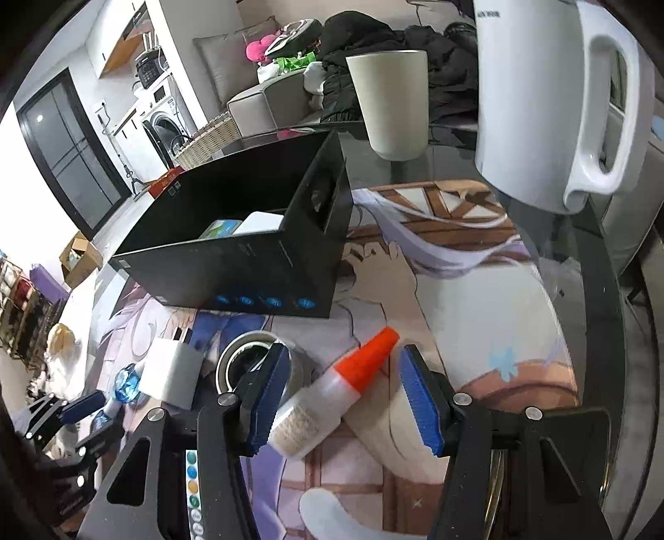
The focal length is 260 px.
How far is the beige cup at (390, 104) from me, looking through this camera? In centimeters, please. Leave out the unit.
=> 20.0
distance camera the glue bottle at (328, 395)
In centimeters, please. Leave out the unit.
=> 10.7
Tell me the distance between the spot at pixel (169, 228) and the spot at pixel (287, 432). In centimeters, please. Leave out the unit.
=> 21.5
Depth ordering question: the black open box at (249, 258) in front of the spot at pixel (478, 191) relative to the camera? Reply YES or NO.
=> YES
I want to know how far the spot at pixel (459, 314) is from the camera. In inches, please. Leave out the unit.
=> 5.5
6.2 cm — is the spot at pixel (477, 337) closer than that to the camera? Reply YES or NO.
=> NO
